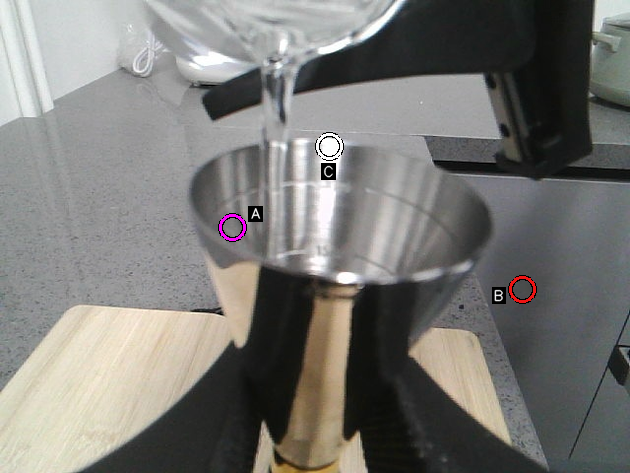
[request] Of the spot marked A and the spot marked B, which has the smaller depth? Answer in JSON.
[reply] {"value": "spot marked A"}
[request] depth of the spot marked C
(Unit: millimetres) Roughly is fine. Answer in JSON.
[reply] {"value_mm": 96}
